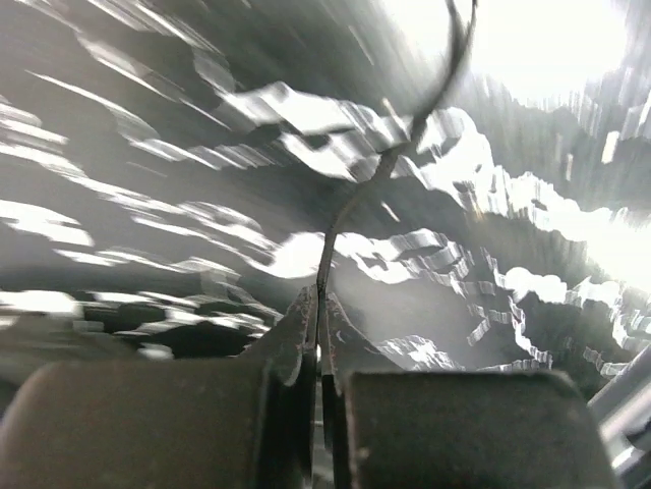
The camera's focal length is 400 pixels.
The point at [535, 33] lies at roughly 14 cm from the camera.
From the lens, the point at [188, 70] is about 15 cm away.
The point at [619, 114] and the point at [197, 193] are 17 cm apart.
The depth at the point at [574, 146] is 15 cm.
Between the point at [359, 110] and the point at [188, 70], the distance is 7 cm.
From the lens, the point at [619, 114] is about 15 cm away.
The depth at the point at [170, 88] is 15 cm.
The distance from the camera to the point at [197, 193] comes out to 17 cm.
